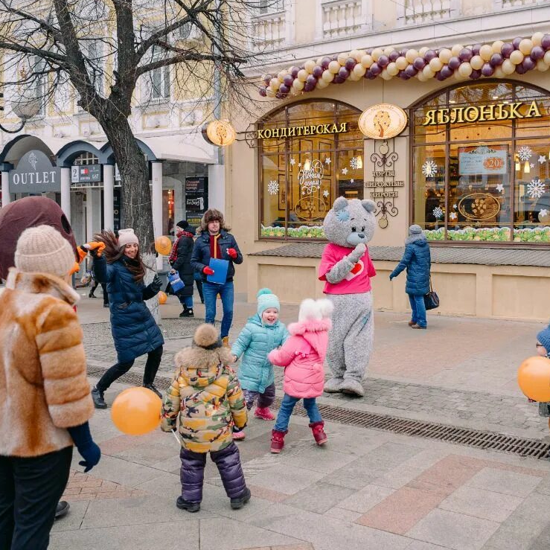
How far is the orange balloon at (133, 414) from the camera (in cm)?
390.6
